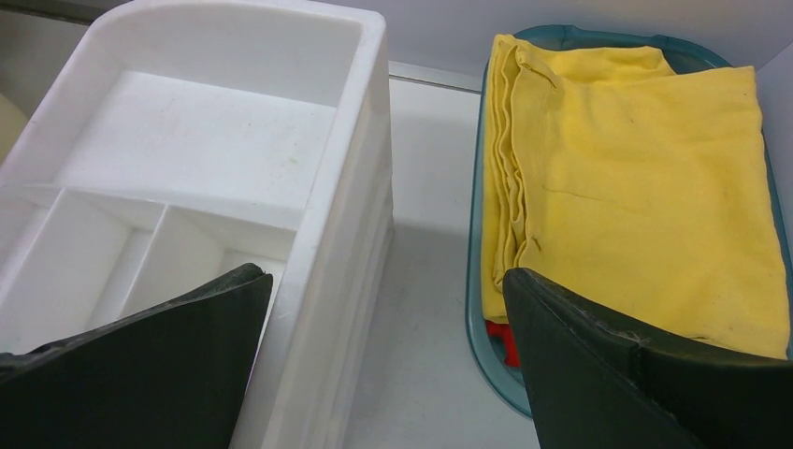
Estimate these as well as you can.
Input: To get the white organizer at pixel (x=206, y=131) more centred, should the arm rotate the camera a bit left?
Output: yes
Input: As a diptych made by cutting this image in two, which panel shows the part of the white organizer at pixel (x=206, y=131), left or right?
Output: left
